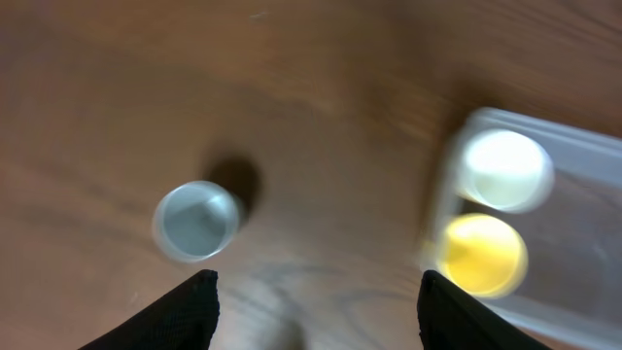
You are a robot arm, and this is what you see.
Q: To close the horizontal gap between the white cup at [503, 180] and the gripper by moving only the gripper, should it be shifted right or left?
A: right
Q: Coming at the yellow cup at [482, 258] from the side nearest the gripper: is that from the left or right in the image?
A: left
Q: Would moving the gripper left in the camera's view bring it closer to the white cup at [503, 180]?
A: no
